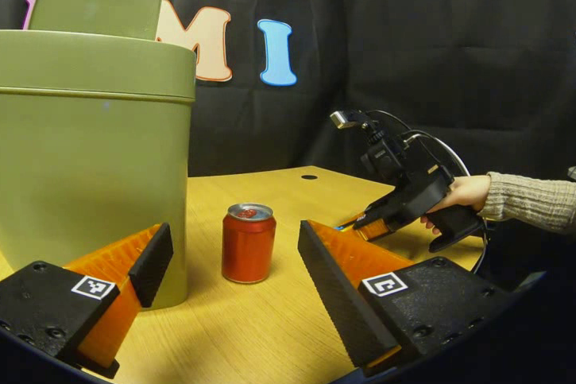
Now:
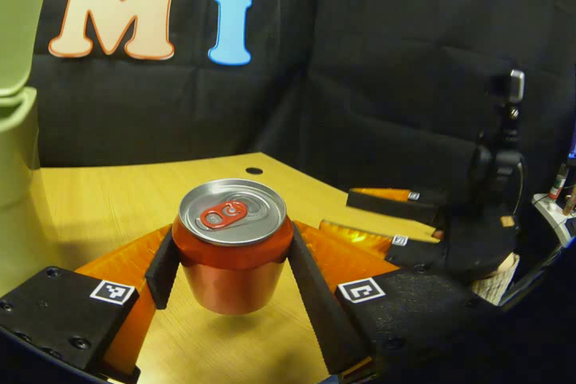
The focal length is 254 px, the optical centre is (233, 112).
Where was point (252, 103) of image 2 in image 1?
[302, 120]
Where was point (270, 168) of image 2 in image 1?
[322, 174]
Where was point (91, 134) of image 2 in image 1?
hidden
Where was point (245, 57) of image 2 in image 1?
[292, 78]
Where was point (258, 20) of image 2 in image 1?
[299, 45]
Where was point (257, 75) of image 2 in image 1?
[304, 94]
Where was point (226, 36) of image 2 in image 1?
[274, 61]
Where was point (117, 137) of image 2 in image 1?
hidden
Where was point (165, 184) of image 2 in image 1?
[233, 192]
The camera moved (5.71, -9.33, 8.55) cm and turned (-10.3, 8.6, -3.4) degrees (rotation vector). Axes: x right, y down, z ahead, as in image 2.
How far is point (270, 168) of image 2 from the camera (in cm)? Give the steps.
Same point in image 1: (322, 174)
Lens distortion: too large to triangulate
Depth by eye ≈ 79.0 cm
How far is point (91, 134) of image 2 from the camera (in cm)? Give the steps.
Same point in image 1: hidden, so can't triangulate
Depth by eye ≈ 59.6 cm
